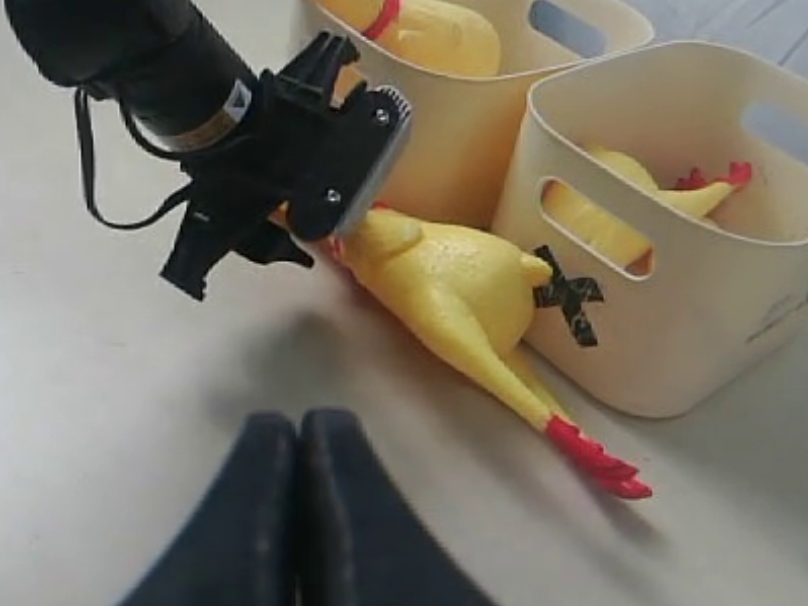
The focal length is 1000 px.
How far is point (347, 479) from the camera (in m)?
0.10
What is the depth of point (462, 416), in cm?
56.0
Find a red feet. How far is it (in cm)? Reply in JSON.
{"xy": [614, 473], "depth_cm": 49.6}
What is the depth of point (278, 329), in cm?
59.3
